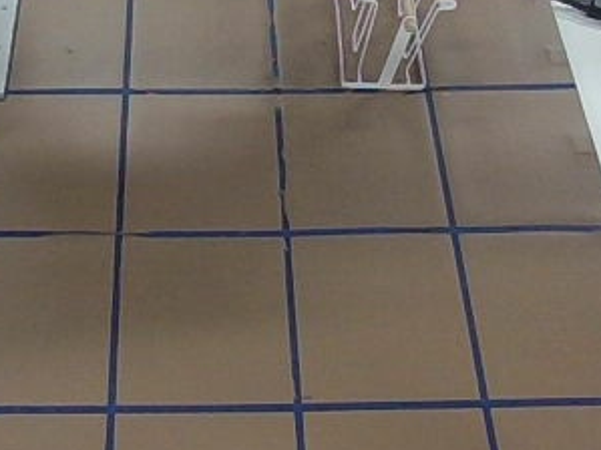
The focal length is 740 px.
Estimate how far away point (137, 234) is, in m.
1.062
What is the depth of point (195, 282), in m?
1.028
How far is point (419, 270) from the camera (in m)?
1.032
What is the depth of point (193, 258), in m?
1.042
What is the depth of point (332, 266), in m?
1.034
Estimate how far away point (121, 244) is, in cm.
105.5
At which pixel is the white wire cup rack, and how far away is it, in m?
(386, 13), 1.237 m
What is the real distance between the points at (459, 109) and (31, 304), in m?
0.705
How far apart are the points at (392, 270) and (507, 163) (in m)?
0.255
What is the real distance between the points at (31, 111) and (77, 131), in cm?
8.4
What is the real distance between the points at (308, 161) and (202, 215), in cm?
18.3
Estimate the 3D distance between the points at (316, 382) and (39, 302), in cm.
38.5
